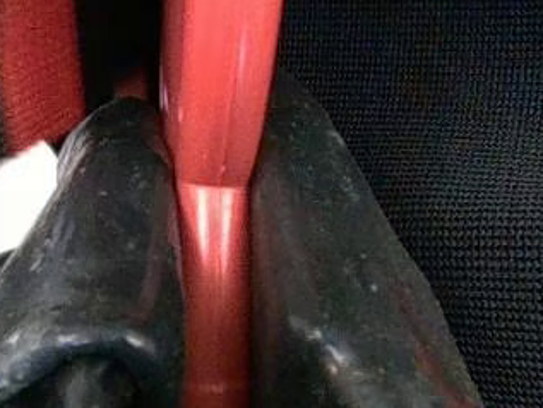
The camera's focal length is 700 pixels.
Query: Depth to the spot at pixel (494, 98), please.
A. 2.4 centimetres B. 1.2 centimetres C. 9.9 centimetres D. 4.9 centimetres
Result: C
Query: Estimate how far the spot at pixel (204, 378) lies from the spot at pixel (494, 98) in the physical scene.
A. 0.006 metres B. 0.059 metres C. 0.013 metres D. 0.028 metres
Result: B
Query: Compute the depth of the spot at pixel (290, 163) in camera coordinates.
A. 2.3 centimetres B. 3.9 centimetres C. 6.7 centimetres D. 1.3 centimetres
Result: C
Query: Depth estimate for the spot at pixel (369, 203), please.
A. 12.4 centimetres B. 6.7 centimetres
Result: B
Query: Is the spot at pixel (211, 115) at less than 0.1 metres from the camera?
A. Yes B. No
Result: A
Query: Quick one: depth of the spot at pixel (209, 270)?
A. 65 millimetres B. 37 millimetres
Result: A
